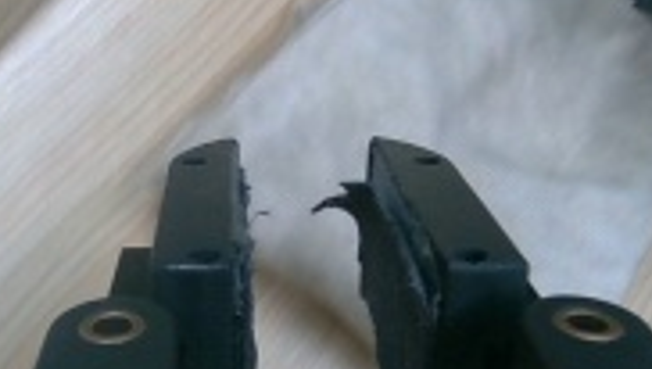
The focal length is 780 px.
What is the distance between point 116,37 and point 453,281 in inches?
4.10

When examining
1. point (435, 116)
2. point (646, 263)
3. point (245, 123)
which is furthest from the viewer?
point (646, 263)

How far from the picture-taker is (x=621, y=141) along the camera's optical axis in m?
0.18

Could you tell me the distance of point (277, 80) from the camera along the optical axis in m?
0.13

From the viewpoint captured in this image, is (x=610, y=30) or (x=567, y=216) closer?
(x=567, y=216)

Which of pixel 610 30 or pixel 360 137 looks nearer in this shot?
pixel 360 137

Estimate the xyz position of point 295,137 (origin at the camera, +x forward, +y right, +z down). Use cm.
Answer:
(13.4, -0.6, -0.8)

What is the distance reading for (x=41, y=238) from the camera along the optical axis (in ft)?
0.46

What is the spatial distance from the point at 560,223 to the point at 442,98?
0.04 metres

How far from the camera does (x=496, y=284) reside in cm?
7.8

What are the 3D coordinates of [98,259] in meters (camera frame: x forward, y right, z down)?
(0.142, -0.043, 0.014)

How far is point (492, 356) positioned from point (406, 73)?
0.257ft

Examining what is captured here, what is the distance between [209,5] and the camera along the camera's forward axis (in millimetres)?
165

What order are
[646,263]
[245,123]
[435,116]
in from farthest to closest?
[646,263]
[435,116]
[245,123]

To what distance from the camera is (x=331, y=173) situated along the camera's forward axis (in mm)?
136

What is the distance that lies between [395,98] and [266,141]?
1.12 inches

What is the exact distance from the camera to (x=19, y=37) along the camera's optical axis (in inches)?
5.92

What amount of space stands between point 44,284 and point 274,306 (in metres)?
0.04

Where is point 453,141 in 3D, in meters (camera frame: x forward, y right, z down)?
(0.155, 0.024, -0.008)

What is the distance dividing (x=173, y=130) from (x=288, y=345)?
0.05 meters

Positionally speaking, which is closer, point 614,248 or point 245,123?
point 245,123

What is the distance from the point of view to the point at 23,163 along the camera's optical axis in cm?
14.3

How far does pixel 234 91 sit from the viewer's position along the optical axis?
0.16m
